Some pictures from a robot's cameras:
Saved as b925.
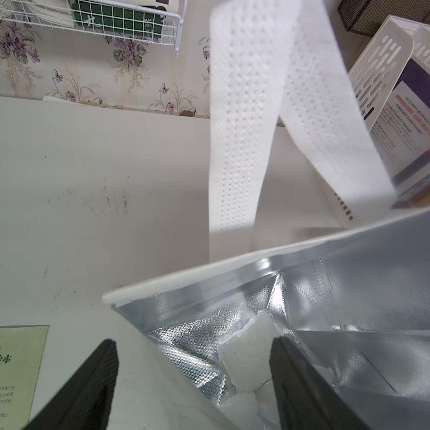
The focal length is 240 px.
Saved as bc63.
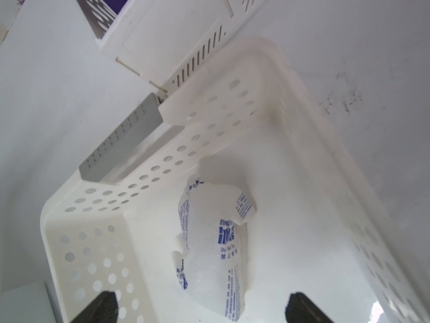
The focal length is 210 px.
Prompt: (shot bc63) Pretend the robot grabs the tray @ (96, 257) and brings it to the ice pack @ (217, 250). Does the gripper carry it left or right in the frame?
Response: Right.

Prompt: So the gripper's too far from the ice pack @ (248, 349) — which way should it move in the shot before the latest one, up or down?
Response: Down.

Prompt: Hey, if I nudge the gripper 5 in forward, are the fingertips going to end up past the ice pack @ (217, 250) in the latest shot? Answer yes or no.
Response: Yes.

